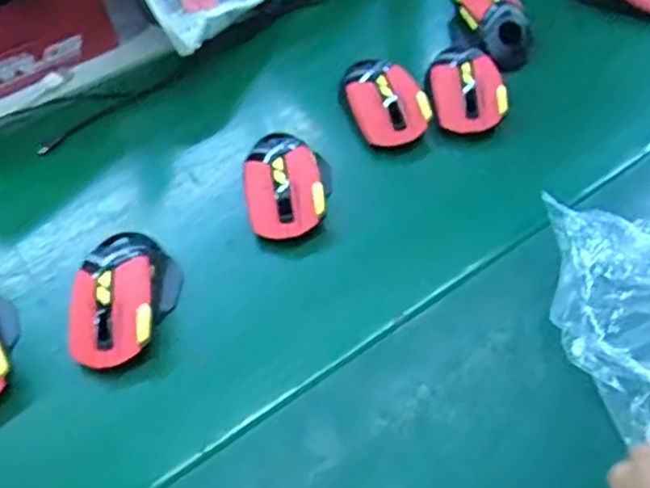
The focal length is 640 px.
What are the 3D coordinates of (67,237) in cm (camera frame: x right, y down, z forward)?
(-21.4, -0.5, 53.5)

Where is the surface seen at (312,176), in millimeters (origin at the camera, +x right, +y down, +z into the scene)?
(-10, -55, 522)

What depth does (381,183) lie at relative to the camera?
0.578m

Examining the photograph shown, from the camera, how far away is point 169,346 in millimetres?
467

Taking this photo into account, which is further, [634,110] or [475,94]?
[634,110]

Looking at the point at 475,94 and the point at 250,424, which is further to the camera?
the point at 475,94

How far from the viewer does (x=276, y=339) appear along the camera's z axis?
1.609 feet

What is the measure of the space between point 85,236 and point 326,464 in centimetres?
27.6

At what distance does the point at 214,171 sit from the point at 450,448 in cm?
30.8

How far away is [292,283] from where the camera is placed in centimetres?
50.9

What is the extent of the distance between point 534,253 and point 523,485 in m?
0.157

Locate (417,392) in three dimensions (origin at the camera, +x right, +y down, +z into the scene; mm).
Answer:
(63, 101, 438)

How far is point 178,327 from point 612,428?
30.5 cm

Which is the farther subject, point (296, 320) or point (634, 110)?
point (634, 110)

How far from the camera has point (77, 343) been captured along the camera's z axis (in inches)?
17.88

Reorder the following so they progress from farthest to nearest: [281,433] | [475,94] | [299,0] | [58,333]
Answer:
[299,0] > [475,94] > [58,333] > [281,433]

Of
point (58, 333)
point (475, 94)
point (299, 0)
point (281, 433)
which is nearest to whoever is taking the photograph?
point (281, 433)

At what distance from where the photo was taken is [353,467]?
0.417m

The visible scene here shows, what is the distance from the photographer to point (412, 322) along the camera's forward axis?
0.461 meters

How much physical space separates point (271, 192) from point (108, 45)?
29.5 centimetres

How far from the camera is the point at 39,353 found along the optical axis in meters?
0.464

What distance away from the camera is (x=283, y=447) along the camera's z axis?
0.421m

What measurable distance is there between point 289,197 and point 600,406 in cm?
27.1
